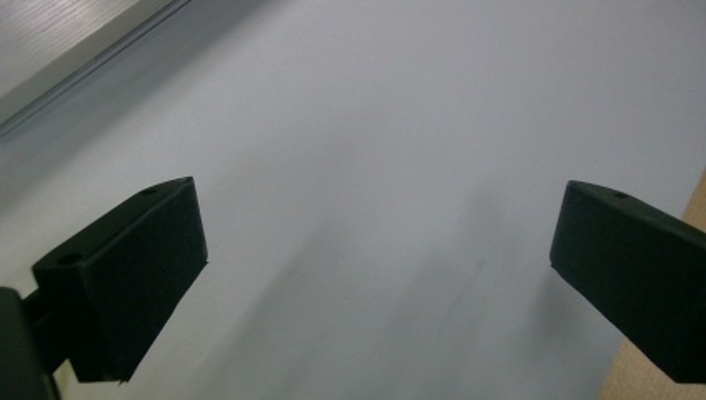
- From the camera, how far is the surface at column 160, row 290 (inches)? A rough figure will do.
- 3in.
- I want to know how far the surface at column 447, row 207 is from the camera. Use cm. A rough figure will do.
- 13cm.
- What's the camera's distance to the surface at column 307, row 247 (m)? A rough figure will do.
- 0.13m.
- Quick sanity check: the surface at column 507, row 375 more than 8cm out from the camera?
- Yes.
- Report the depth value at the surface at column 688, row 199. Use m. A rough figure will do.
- 0.13m.
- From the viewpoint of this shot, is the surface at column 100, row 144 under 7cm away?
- No.
